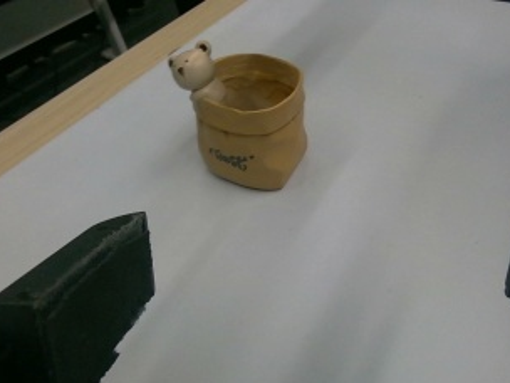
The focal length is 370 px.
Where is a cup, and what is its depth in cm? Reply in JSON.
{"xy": [254, 121], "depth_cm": 23.2}
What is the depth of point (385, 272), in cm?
23.7
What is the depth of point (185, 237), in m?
0.262
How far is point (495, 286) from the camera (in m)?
0.227
